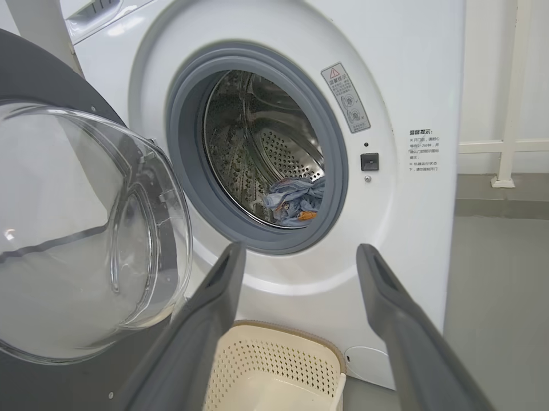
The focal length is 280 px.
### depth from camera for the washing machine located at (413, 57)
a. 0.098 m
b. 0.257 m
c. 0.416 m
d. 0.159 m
b

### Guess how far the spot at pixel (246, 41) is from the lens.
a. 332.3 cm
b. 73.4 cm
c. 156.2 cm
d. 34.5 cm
d

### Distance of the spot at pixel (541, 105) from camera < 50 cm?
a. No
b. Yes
a

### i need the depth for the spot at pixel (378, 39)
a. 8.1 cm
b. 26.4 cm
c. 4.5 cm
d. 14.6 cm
b

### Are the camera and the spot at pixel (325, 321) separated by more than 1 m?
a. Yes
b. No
b

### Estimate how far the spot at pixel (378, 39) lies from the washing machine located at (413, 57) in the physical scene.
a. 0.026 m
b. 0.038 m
b

